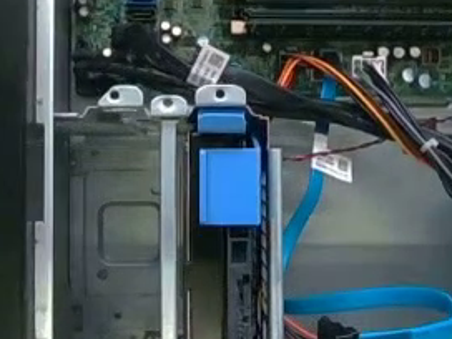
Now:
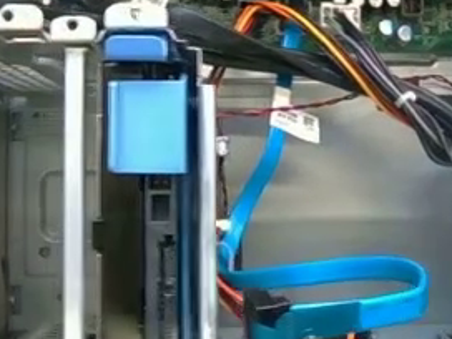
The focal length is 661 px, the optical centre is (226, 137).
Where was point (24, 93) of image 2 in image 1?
[83, 133]
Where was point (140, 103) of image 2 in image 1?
[224, 167]
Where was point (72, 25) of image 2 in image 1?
[167, 103]
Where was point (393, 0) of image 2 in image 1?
[414, 52]
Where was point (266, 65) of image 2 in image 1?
[307, 116]
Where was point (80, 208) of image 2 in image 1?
[174, 253]
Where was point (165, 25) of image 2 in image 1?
[244, 103]
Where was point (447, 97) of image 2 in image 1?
out of view
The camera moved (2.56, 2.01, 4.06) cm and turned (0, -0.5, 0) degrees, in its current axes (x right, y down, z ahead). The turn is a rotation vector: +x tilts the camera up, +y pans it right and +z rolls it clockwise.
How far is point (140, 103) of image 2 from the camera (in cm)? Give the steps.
Same point in image 1: (224, 167)
Lens distortion: small
With the camera's turn undone = (224, 167) rotated by (0, 0.5, 0) degrees = (230, 167)
Disparity in x = 230 − 140 = 90 px
Pixels from centre = 230 − 226 = 4 px
Depth = (focal length × move right − pixels from centre × move ahead) ÷ disparity = (661 × 2.56 − 4 × 4.06) ÷ 90 = (1692.16 − 16.24) ÷ 90 = 1675.92 ÷ 90 = 18.6 cm
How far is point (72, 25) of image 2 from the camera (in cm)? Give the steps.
Same point in image 1: (167, 103)
Lens distortion: small
With the camera's turn undone = (167, 103) rotated by (0, 0.5, 0) degrees = (173, 103)
Disparity in x = 173 − 72 = 101 px
Pixels from centre = 173 − 226 = -53 px
Depth = (focal length × move right − pixels from centre × move ahead) ÷ disparity = (661 × 2.56 − (-53) × 4.06) ÷ 101 = (1692.16 − (-215.18)) ÷ 101 = 1907.34 ÷ 101 = 18.9 cm
